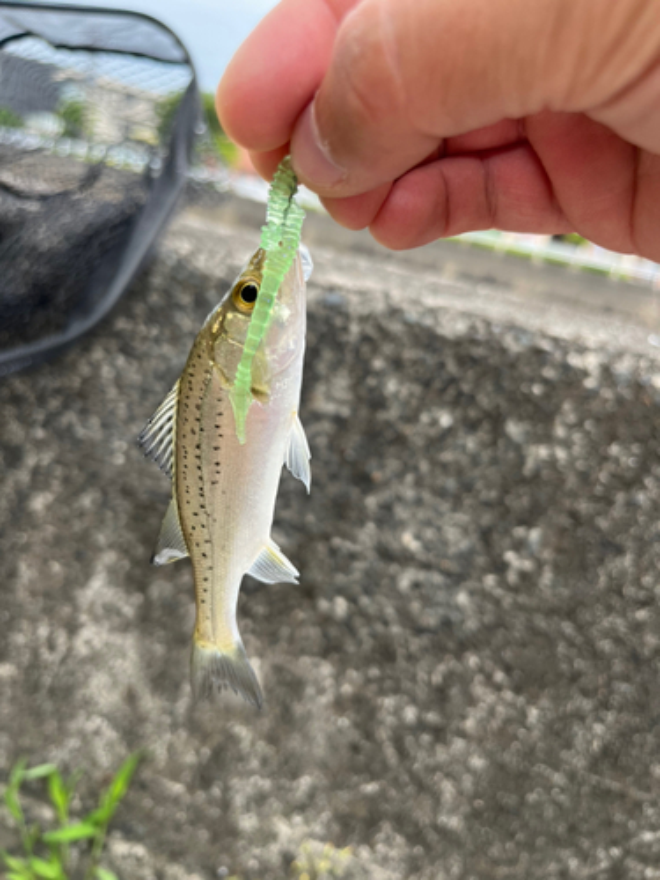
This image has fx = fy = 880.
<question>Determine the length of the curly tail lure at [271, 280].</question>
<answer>4.7 centimeters</answer>
